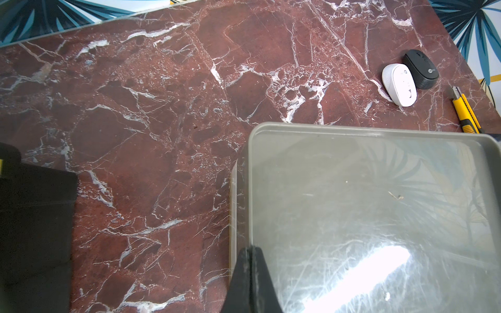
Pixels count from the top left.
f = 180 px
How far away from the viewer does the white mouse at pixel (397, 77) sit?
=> Roughly 38.5 centimeters from the viewpoint.
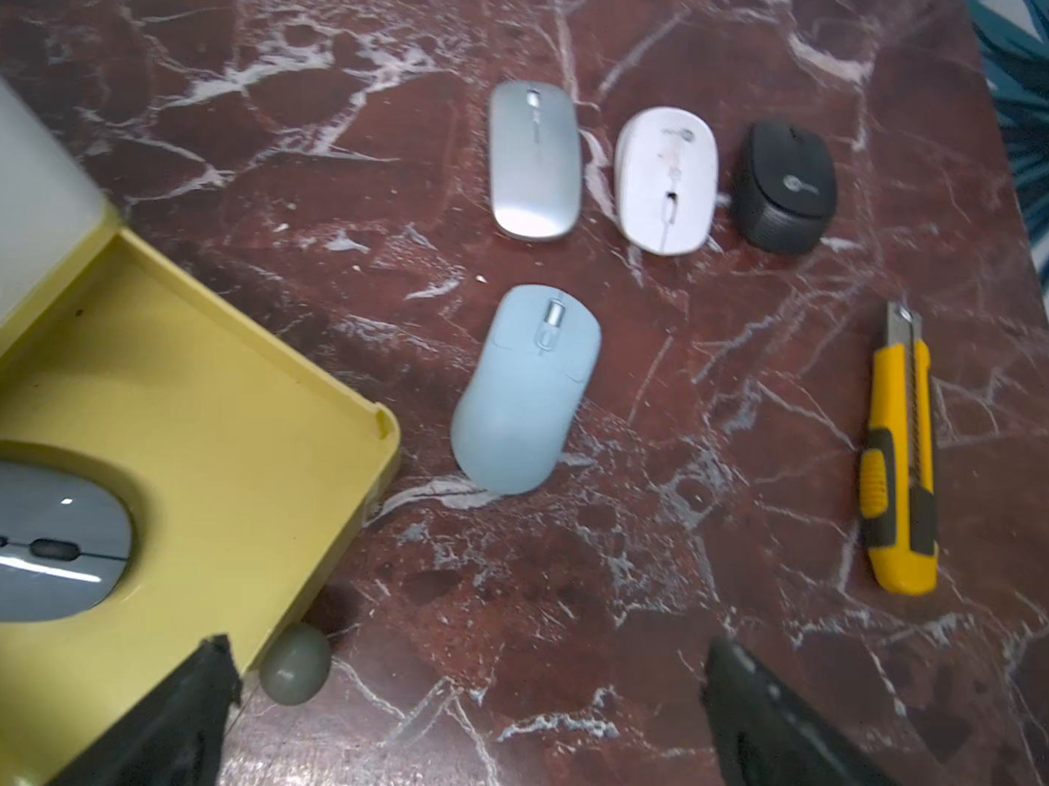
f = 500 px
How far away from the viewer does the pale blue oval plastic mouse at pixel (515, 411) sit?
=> Roughly 24.8 centimeters from the viewpoint.
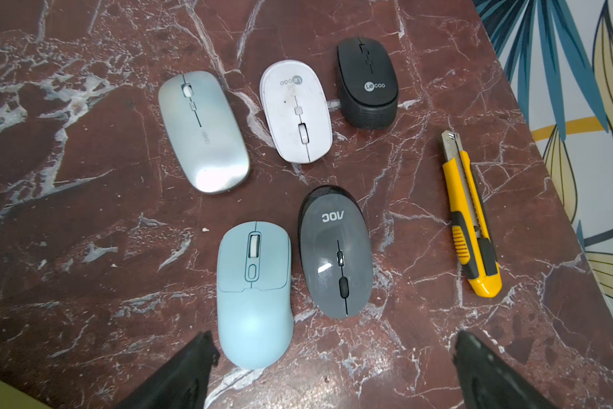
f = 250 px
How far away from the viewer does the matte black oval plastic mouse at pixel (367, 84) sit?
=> Roughly 24.0 centimeters from the viewpoint.
